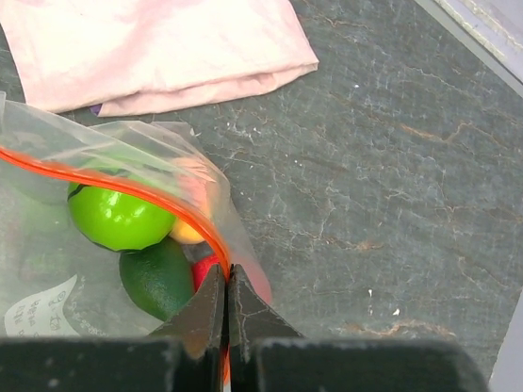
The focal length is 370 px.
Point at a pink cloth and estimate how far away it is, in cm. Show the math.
Pixel: (136, 57)
Opposite edges: (13, 57), (316, 57)
Apparent size = 316 - 13 = 303 px
Physical size: about 31.1 cm
Depth = focal length * physical size / apparent size = 370 * 31.1 / 303 = 38.0 cm
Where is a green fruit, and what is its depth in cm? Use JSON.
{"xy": [155, 273], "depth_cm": 29.4}
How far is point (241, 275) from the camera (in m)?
0.129
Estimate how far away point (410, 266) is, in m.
0.470
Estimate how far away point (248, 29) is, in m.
0.387
